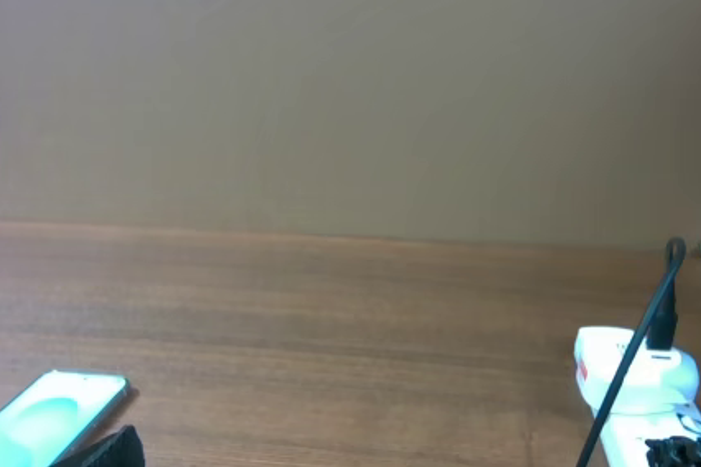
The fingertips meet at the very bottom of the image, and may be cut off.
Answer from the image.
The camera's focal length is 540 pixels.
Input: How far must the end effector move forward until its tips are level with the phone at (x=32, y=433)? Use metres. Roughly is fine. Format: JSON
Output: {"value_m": 0.19}
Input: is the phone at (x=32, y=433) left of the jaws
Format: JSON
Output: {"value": true}
